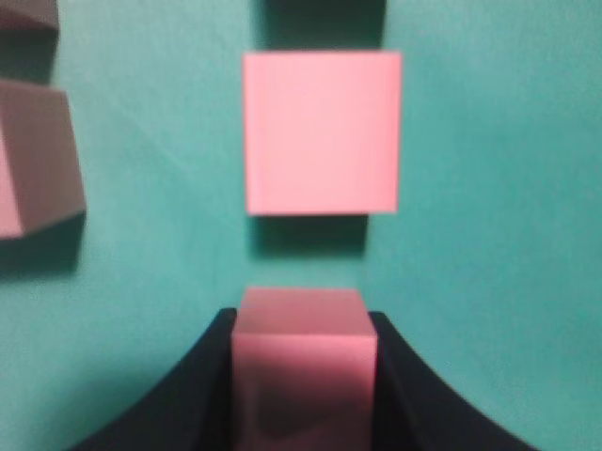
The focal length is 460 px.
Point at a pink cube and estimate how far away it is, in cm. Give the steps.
Location: (303, 366)
Edge pixels: (231, 369), (376, 369)
Apparent size = 376 - 231 = 145 px
Physical size ≈ 3.0 cm
Depth = focal length · physical size / apparent size = 460 · 3.0 / 145 = 9.5 cm
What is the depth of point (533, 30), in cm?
11.2
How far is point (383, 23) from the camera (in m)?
0.110
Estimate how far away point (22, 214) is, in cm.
8.8
